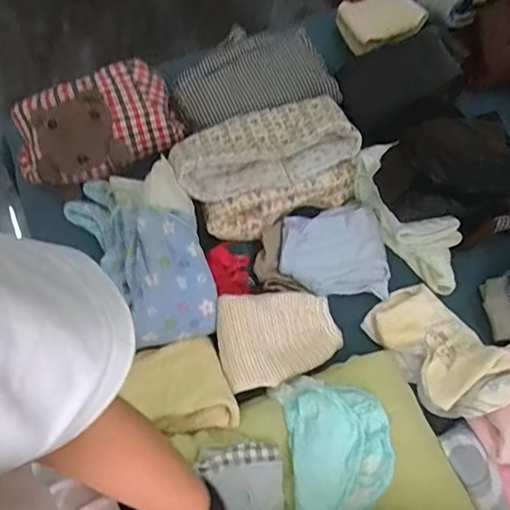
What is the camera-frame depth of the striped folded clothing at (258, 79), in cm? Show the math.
Opposite edges: (173, 96), (326, 66)
Actual span parallel to the image plane ≈ 29.5 cm
Span in pixels = √((326 - 173)² + (96 - 66)²) = 156 px
Focal length ≈ 540 px
Depth = focal length × actual span / span in pixels = 540 × 29.5 / 156 = 102.1 cm
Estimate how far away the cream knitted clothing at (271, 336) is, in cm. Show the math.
Opposite edges: (217, 343), (343, 343)
Actual span parallel to the image plane ≈ 19.3 cm
Span in pixels = 343 - 217 = 126 px
Depth = focal length × actual span / span in pixels = 540 × 19.3 / 126 = 82.7 cm
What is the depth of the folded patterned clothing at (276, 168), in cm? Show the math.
Opposite edges: (192, 198), (358, 132)
Actual span parallel to the image plane ≈ 31.1 cm
Span in pixels = √((358 - 192)² + (198 - 132)²) = 179 px
Depth = focal length × actual span / span in pixels = 540 × 31.1 / 179 = 93.8 cm
